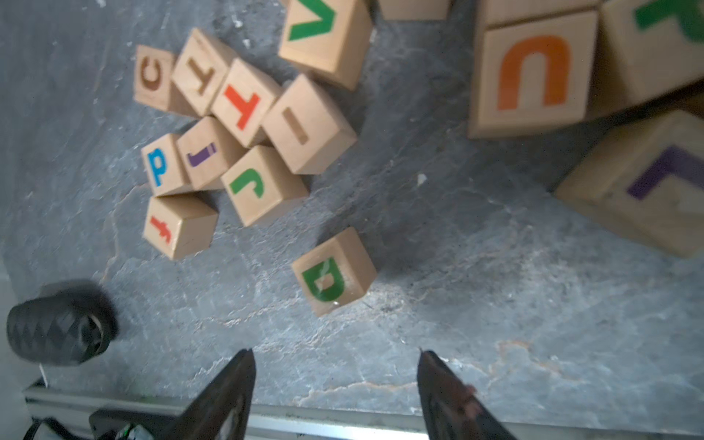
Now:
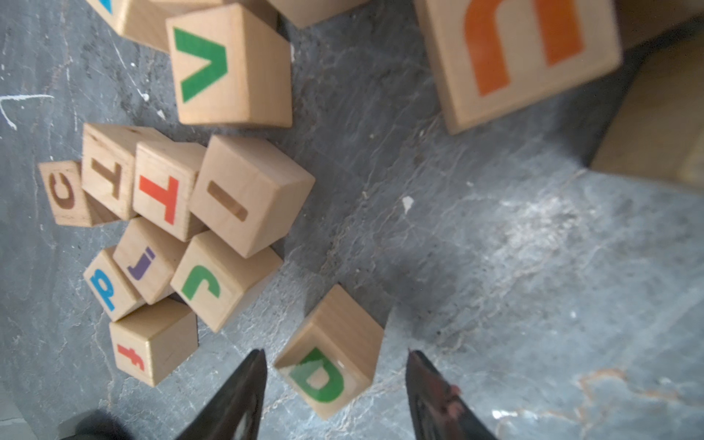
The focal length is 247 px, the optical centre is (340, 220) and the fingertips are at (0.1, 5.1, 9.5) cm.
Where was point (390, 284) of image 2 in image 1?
[388, 237]
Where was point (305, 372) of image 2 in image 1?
[315, 275]
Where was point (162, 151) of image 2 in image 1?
[253, 71]
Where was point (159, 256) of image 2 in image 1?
[220, 152]
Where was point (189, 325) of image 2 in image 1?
[210, 224]
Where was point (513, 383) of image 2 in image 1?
[453, 336]
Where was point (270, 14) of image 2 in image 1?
[368, 0]
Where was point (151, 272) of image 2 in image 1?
[207, 163]
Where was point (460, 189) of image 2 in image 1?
[462, 181]
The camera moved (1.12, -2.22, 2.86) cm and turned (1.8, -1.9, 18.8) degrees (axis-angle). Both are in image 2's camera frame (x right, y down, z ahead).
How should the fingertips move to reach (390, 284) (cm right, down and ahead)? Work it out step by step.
In image 1: (388, 237)
Lens distortion: small
With the camera's turn undone = (388, 237) rotated by (-1.8, 1.9, -18.8) degrees = (401, 227)
Parallax in y = 227 - 284 = -57 px
Pixels from centre = 227 - 220 = 7 px
Depth = (focal length * move down - pixels from centre * move ahead) / parallax = (247 * (-2.22) - 7 * 2.86) / (-57) = (-548.34 - 20.02) / (-57) = -568.36 / (-57) = 10.0 cm
Right of the camera: about 2.0 cm
Down from the camera: about 2.4 cm
From the fingertips = (right, down, depth) - fingertips = (2.0, 2.4, 10.0) - (0.1, 5.1, 9.5) = (1.9, -2.7, 0.5) cm
Between the fingers? no
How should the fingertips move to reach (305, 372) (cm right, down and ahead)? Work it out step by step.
In image 1: (315, 275)
Lens distortion: small
With the camera's turn undone = (315, 275) rotated by (-1.8, 1.9, -18.8) degrees = (343, 287)
Parallax in y = 287 - 372 = -85 px
Pixels from centre = 287 - 220 = 67 px
Depth = (focal length * move down - pixels from centre * move ahead) / parallax = (247 * (-2.22) - 67 * 2.86) / (-85) = (-548.34 - 191.62) / (-85) = -739.96 / (-85) = 8.7 cm
Right of the camera: about -1.2 cm
Down from the camera: about 5.0 cm
From the fingertips = (right, down, depth) - fingertips = (-1.2, 5.0, 8.7) - (0.1, 5.1, 9.5) = (-1.3, -0.1, -0.8) cm
Between the fingers? yes
